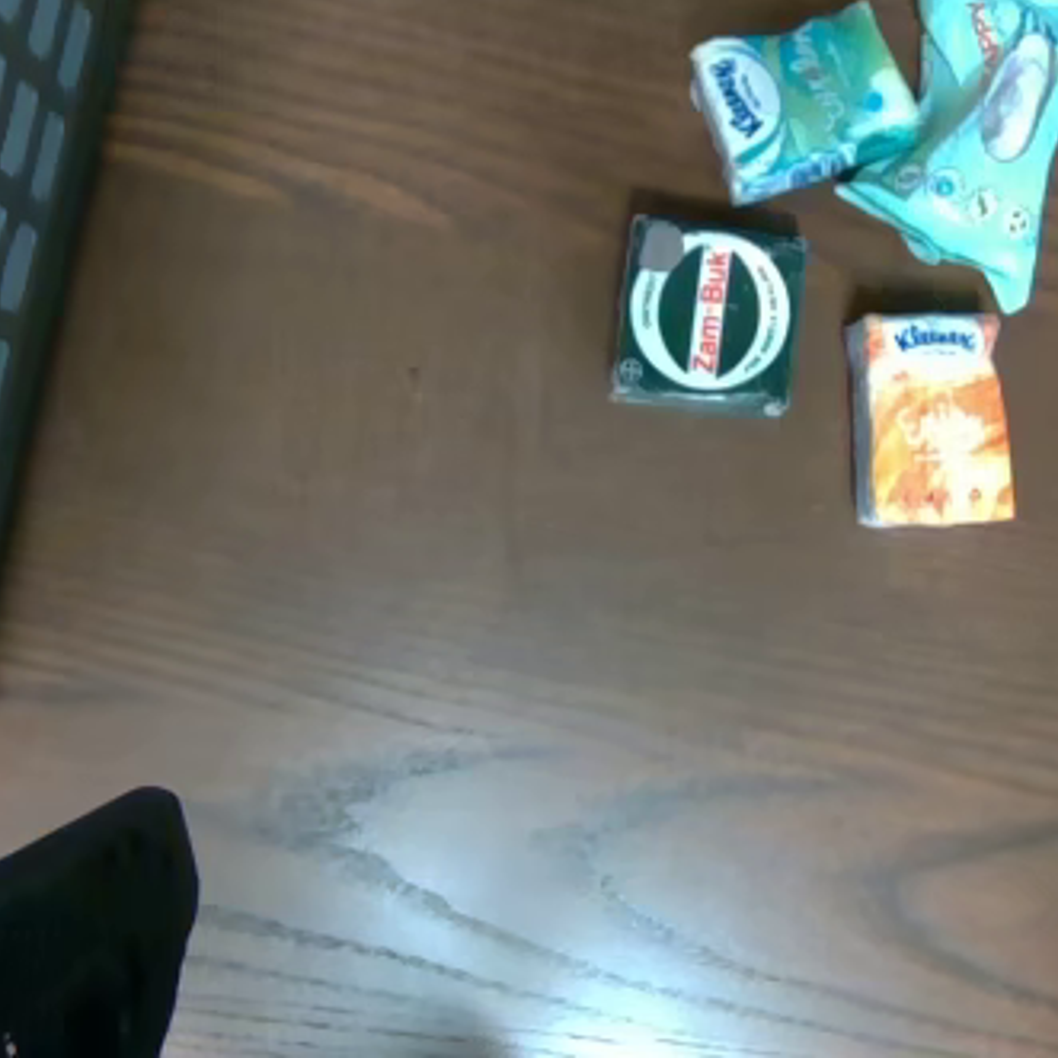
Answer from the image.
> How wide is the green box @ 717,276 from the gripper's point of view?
The true width of the green box @ 717,276 is 60 millimetres.
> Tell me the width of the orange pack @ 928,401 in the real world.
A grasp on the orange pack @ 928,401 requires a jaw opening of about 51 millimetres.
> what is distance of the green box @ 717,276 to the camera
The camera is separated from the green box @ 717,276 by 362 millimetres.
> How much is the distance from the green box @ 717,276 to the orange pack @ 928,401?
distance from the green box @ 717,276 to the orange pack @ 928,401 is roughly 85 millimetres
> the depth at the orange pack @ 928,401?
The orange pack @ 928,401 is at a depth of 357 millimetres.
